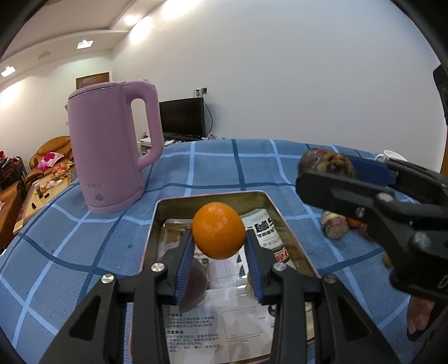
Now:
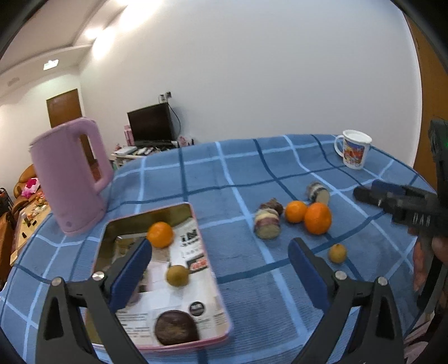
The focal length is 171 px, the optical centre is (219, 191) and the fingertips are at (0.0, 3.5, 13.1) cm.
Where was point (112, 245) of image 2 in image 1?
[160, 228]
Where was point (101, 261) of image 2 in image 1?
[151, 246]
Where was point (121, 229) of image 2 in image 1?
[173, 211]
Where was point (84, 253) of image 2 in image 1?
[117, 234]
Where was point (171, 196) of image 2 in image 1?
[226, 185]
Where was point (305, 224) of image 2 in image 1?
[364, 229]
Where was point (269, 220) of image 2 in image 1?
[341, 220]
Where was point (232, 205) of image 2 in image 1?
[294, 203]
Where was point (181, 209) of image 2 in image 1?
[249, 197]
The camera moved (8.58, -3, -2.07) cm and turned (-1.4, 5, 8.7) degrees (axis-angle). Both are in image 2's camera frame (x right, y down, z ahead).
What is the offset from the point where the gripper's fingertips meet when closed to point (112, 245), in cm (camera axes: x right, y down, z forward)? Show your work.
Same point in image 1: (160, 228)
Lens distortion: too large to triangulate
Depth ≈ 23.5 cm
Right of the camera ≈ -17.8 cm
Down from the camera ≈ 8.9 cm
From the fingertips = (right, down, depth) − fingertips = (-17.8, 8.9, 23.5) − (0.0, 3.5, 13.1) = (-17.8, 5.4, 10.4) cm
Between the fingers? no
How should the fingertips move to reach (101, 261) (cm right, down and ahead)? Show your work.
Same point in image 1: (151, 246)
Lens distortion: too large to triangulate
Depth ≈ 18.3 cm
Right of the camera ≈ -16.4 cm
Down from the camera ≈ 9.7 cm
From the fingertips = (right, down, depth) − fingertips = (-16.4, 9.7, 18.3) − (0.0, 3.5, 13.1) = (-16.4, 6.2, 5.2) cm
Between the fingers? no
